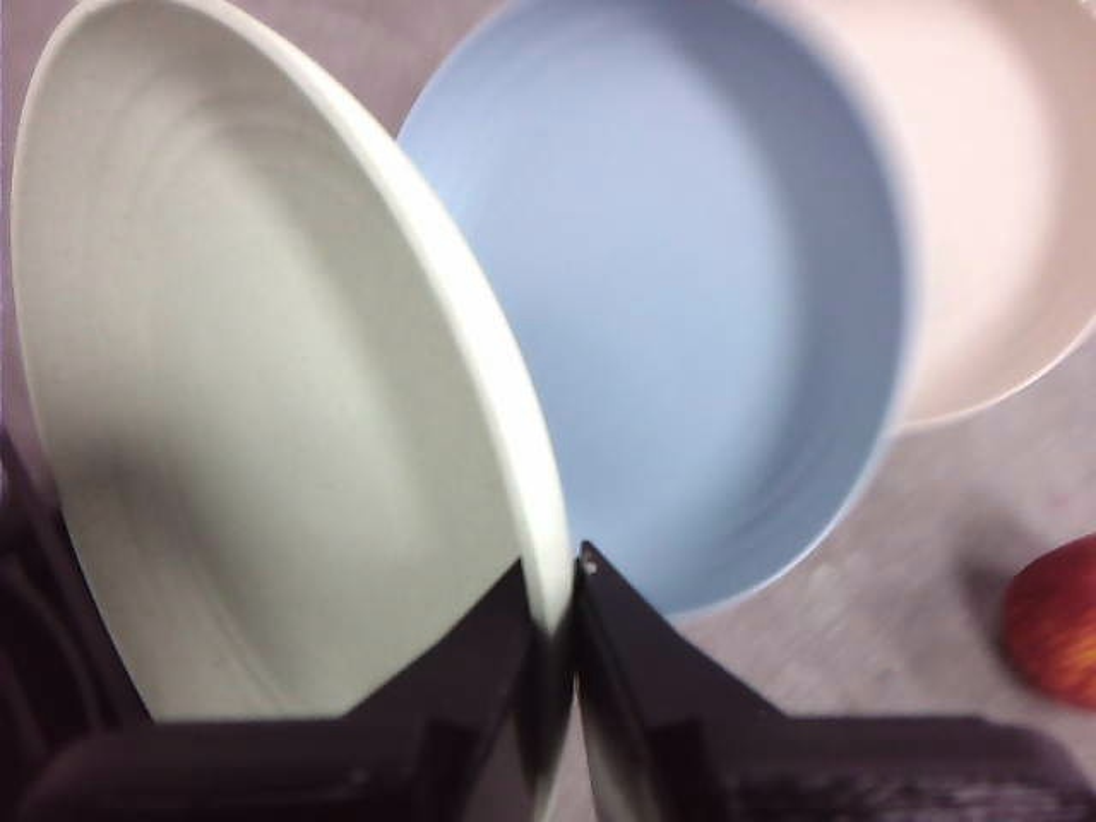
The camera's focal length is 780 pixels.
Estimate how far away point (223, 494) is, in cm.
19.5
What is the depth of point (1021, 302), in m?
0.315
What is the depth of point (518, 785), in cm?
9.6
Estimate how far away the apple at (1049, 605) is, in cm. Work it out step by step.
True size ≈ 5.9 cm
Edges: (1049, 553), (1049, 694)
Size in pixels = 694 - 553 = 141 px
Distance from the camera = focal length · true size / size in pixels = 780 · 5.9 / 141 = 32.6 cm
